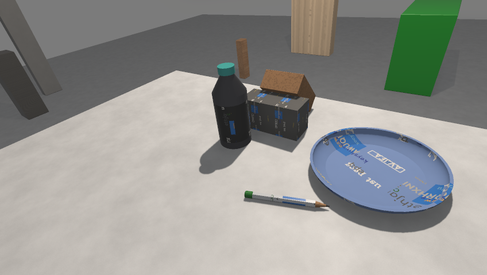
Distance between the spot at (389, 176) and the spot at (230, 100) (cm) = 28.1
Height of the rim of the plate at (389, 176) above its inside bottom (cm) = 2.0
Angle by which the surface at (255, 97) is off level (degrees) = 0
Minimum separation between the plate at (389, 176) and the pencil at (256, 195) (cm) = 1.7
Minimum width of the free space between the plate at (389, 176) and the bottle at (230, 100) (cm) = 12.4
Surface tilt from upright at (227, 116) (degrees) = 0
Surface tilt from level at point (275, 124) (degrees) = 90
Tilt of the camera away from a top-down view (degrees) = 56
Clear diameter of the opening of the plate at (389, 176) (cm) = 18.9
